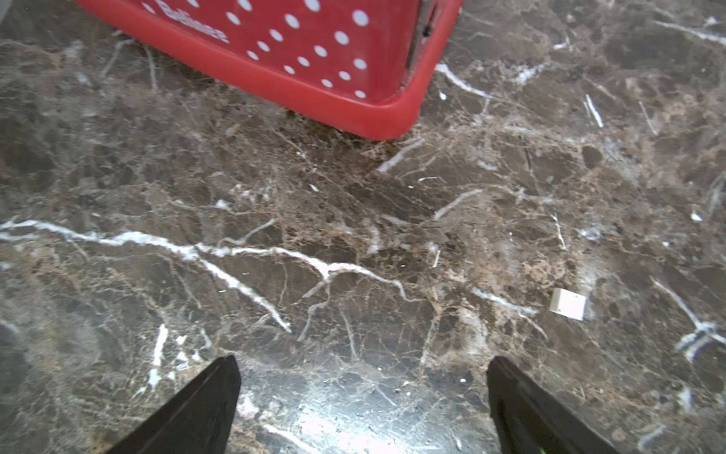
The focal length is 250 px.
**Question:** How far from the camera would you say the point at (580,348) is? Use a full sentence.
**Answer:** In this image, the depth of the point at (580,348) is roughly 17.9 centimeters.

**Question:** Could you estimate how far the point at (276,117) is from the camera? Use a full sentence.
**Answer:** From the look of it, the point at (276,117) is 19.7 centimeters from the camera.

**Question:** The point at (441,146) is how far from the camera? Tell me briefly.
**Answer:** The depth of the point at (441,146) is 19.5 centimeters.

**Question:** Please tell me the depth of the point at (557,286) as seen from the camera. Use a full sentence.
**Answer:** In this image, the depth of the point at (557,286) is roughly 18.4 centimeters.

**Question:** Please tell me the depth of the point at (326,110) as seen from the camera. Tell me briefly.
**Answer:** The depth at the point at (326,110) is 16.7 centimeters.

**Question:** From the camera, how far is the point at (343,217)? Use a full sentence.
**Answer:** In camera coordinates, the point at (343,217) has a depth of 18.9 centimeters.

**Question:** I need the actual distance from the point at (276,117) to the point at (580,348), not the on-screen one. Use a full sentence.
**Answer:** The direct distance between the point at (276,117) and the point at (580,348) works out to 27.4 centimeters.

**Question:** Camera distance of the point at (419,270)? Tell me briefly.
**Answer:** The point at (419,270) sits 18.5 centimeters from the camera.

